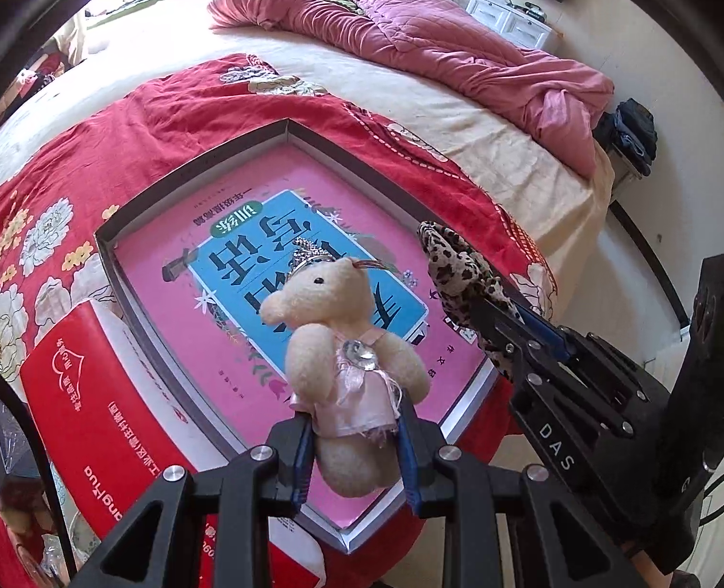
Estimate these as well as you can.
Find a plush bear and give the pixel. (348, 355)
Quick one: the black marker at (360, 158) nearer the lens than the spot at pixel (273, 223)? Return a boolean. This image doesn't seem to have a black marker in it.
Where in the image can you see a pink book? (178, 292)
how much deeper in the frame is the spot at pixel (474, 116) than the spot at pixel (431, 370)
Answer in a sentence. The spot at pixel (474, 116) is farther from the camera than the spot at pixel (431, 370) by 22.5 centimetres.
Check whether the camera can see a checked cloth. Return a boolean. False
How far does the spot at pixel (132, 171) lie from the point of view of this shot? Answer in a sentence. The distance from the camera to the spot at pixel (132, 171) is 24.2 centimetres.
